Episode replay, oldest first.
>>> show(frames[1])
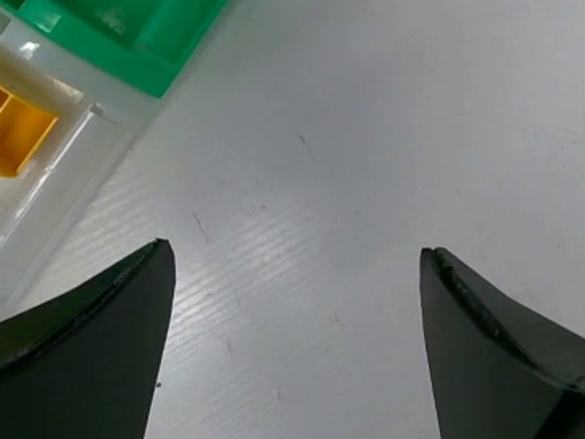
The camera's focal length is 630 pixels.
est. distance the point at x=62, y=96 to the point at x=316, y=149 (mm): 119
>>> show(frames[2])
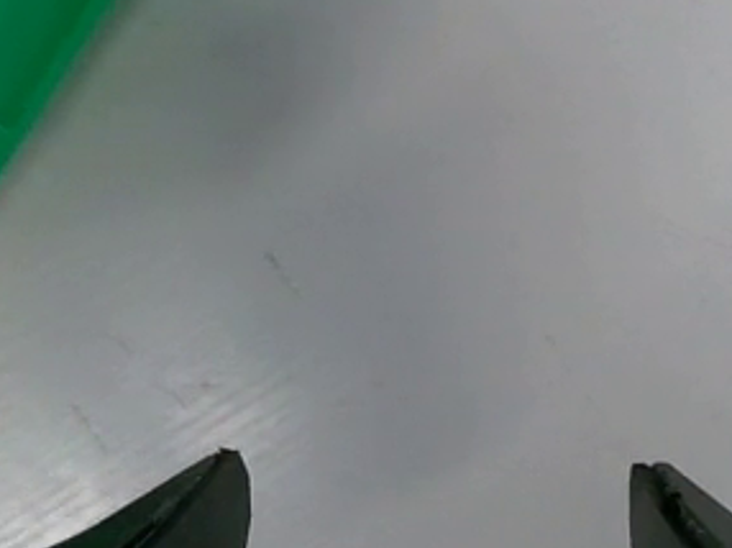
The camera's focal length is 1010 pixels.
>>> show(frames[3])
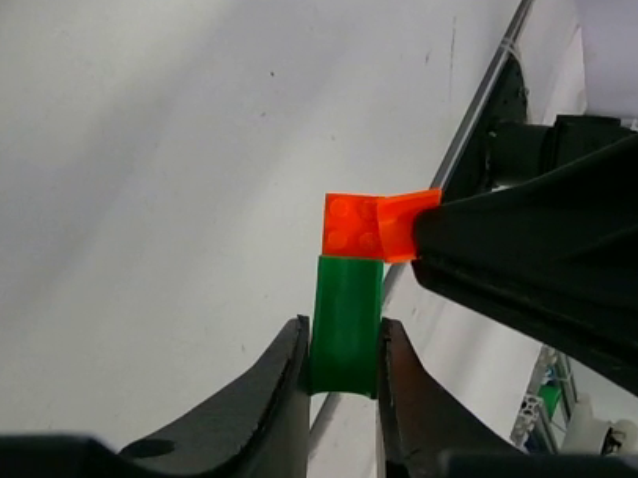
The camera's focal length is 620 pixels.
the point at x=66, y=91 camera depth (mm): 257
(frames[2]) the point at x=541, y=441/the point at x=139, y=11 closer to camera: point at x=139, y=11
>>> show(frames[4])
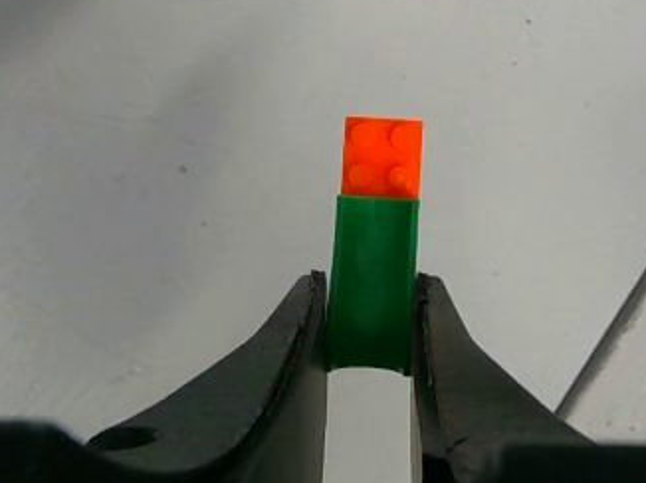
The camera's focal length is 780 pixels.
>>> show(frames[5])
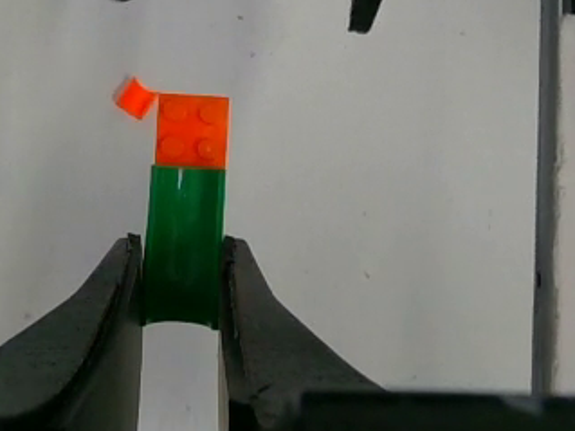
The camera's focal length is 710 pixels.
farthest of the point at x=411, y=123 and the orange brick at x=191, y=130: point at x=411, y=123
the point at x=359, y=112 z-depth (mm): 413
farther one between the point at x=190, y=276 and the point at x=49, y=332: point at x=190, y=276
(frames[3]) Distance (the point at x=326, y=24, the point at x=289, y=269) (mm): 153
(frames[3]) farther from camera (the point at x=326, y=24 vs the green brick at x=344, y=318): point at x=326, y=24
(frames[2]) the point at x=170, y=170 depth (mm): 264
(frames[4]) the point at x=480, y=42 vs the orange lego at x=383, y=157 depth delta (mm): 207
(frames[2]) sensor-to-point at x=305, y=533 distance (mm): 291
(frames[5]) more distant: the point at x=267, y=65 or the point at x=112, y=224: point at x=267, y=65
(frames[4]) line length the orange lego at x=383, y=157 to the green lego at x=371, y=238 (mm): 18
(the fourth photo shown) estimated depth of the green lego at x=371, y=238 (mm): 147
